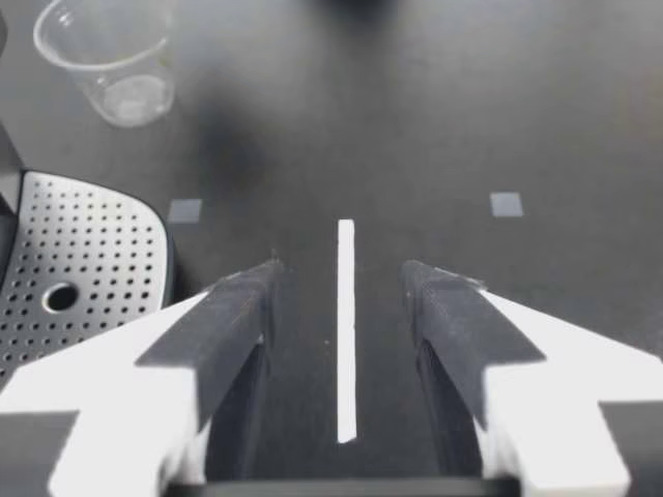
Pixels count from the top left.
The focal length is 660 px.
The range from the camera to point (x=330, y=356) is 36.5 cm.
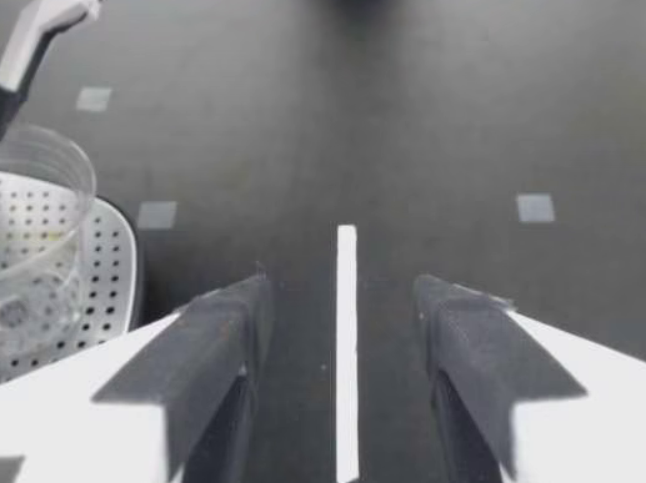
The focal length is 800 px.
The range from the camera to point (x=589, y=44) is 49.6 cm.
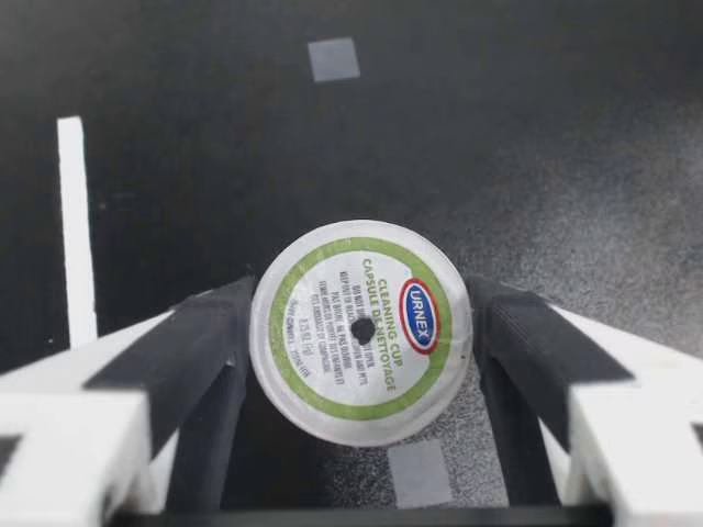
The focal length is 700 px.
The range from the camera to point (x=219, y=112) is 25.8 cm.
